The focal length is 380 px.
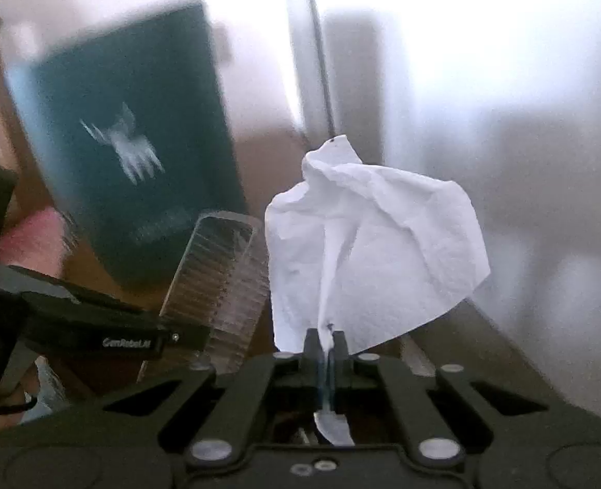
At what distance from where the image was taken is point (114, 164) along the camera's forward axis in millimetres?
350

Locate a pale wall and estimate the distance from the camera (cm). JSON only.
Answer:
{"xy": [542, 77], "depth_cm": 27.8}

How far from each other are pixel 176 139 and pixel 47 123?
0.134m

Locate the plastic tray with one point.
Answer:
(221, 290)

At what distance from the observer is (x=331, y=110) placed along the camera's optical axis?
732 mm

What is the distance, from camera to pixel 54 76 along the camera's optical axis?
0.923ft

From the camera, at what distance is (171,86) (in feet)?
1.094

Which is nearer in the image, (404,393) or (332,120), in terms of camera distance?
(404,393)

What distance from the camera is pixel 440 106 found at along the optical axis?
0.440m

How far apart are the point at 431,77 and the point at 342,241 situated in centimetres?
38.3

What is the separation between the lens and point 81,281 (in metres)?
0.417

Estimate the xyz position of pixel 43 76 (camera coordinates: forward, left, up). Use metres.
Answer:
(0.276, 0.238, 0.151)

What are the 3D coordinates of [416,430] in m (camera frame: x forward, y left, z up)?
(0.061, -0.020, -0.033)

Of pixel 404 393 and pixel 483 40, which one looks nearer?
pixel 404 393

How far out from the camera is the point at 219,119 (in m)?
0.366

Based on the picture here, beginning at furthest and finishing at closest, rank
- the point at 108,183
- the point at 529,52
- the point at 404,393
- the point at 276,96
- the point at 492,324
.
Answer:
the point at 276,96 > the point at 492,324 > the point at 108,183 > the point at 529,52 > the point at 404,393

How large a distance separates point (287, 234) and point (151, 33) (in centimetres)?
27.2

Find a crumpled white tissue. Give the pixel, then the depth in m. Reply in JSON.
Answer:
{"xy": [371, 259], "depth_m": 0.147}

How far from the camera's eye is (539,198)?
32.9 centimetres

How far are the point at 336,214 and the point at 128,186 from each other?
288 millimetres
